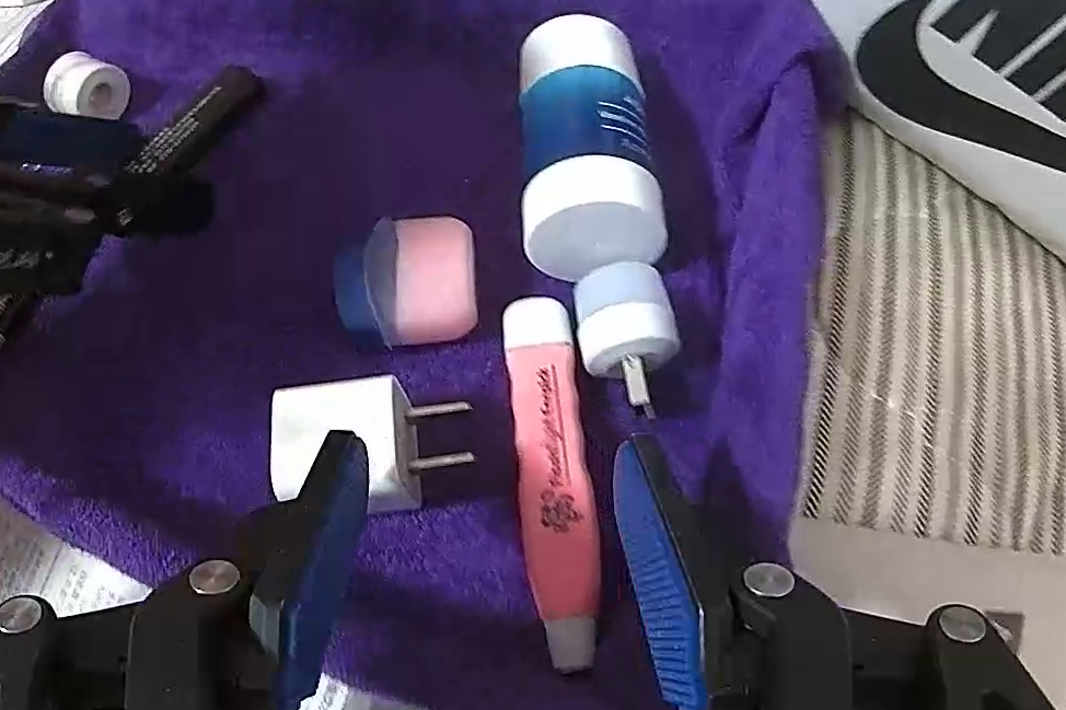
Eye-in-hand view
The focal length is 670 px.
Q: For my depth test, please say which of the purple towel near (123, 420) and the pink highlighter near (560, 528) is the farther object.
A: The purple towel
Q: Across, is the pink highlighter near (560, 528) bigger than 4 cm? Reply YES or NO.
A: NO
